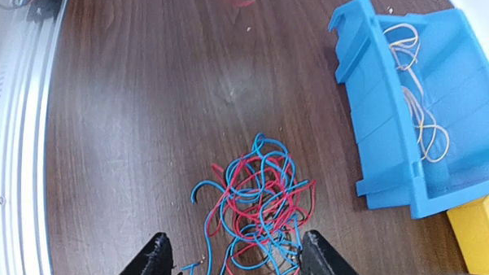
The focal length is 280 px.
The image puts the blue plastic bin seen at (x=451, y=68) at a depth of 10.2 in.
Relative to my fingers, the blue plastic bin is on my right.
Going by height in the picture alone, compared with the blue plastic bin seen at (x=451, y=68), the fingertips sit lower.
